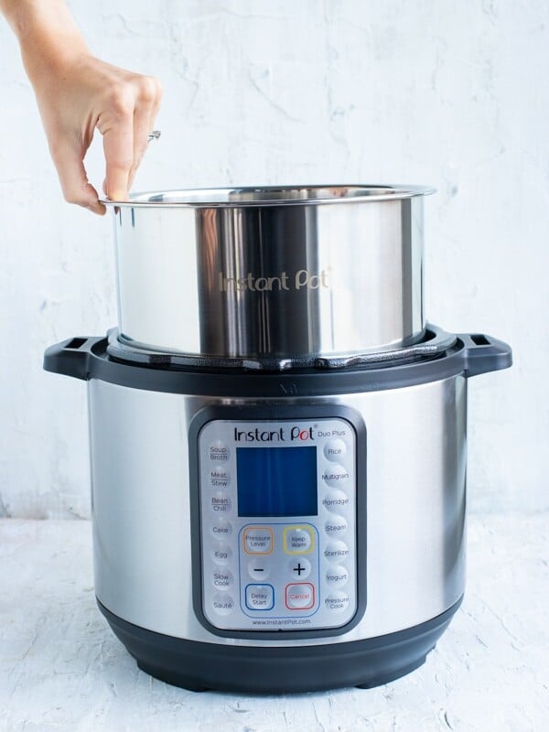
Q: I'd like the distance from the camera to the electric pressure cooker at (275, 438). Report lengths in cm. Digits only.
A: 99.1
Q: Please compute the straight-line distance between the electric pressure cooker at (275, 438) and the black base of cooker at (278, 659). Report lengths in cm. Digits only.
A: 15.2
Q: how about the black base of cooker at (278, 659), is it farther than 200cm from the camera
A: nope
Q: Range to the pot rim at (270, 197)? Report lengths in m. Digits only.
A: 1.264
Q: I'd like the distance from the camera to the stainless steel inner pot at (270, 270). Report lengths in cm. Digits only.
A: 99.1
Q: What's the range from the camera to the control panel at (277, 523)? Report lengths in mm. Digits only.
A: 1001
